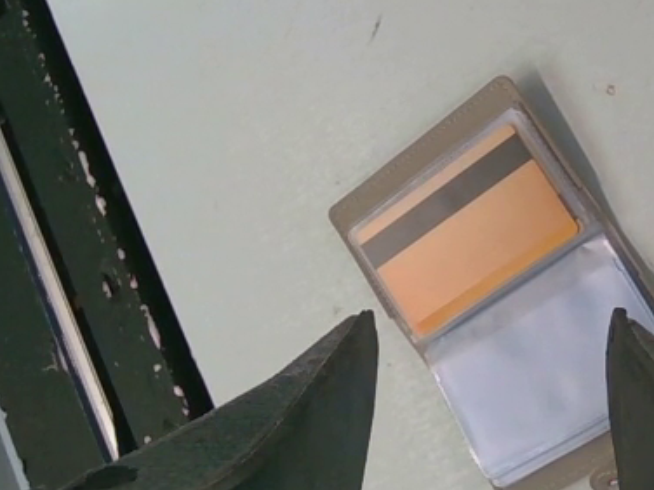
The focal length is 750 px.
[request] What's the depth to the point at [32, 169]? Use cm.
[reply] 46.9 cm
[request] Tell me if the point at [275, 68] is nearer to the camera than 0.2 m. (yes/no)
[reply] No
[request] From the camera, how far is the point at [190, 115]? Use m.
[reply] 0.412 m
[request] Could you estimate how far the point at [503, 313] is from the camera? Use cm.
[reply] 30.7 cm
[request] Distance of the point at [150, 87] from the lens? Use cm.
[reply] 42.6 cm
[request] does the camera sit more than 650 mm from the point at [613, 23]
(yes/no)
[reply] No
